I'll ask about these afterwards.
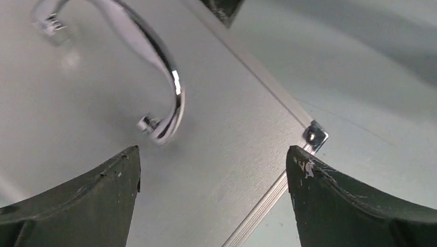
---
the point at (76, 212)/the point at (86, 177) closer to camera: point at (76, 212)
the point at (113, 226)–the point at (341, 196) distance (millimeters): 78
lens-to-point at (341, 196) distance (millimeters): 85
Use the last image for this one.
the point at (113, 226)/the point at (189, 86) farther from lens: point at (189, 86)
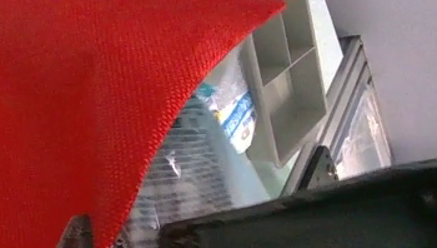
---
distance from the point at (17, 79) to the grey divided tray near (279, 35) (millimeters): 461
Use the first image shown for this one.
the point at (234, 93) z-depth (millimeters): 190
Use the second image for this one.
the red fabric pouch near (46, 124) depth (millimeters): 143
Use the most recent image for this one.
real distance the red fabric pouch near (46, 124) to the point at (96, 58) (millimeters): 24
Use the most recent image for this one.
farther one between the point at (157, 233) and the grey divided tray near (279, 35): grey divided tray near (279, 35)
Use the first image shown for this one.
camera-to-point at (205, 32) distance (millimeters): 191
